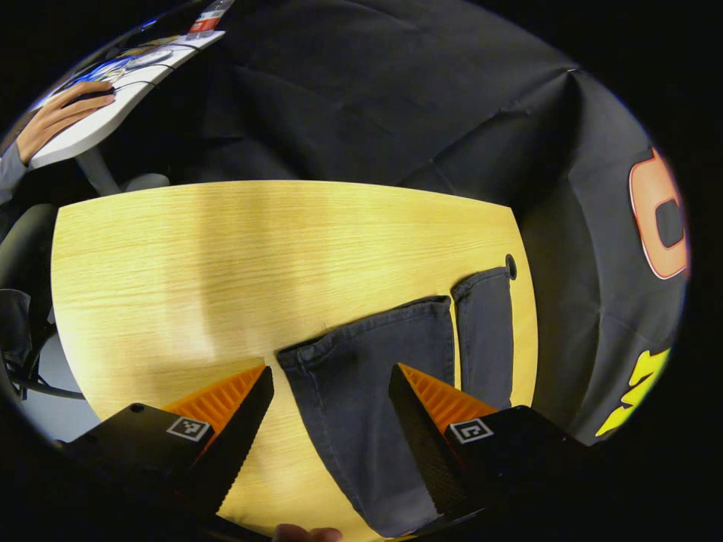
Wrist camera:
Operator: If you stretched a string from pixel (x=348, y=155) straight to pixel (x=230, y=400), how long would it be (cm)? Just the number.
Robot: 70.6
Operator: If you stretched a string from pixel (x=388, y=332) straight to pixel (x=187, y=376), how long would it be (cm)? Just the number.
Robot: 17.7
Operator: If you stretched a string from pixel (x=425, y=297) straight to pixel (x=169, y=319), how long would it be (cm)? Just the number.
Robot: 24.4
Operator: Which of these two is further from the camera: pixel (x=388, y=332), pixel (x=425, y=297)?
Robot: pixel (x=425, y=297)
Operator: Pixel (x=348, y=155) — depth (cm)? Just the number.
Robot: 62.7
